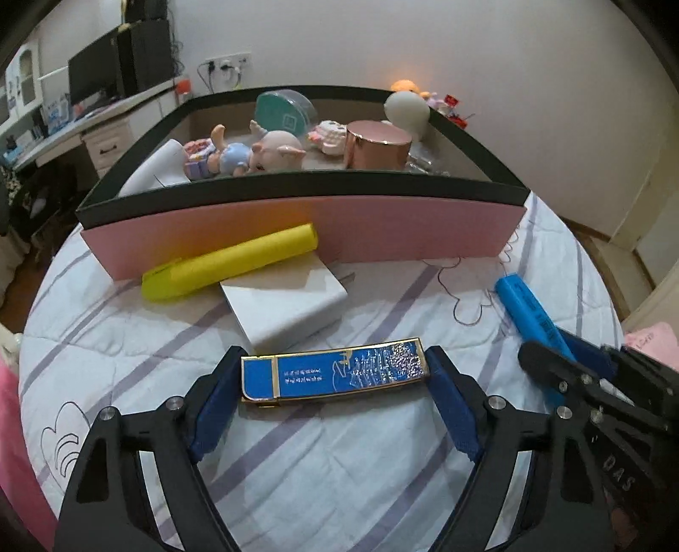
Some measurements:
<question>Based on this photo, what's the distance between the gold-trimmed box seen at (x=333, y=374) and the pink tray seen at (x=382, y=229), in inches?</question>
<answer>Roughly 3 inches</answer>
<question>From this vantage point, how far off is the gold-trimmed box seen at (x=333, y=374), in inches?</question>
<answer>Roughly 4 inches</answer>
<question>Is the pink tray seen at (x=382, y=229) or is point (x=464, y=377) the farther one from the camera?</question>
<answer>The pink tray seen at (x=382, y=229)</answer>
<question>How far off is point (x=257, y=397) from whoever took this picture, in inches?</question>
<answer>Roughly 4 inches</answer>
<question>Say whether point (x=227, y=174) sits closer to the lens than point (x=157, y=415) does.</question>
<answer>No</answer>
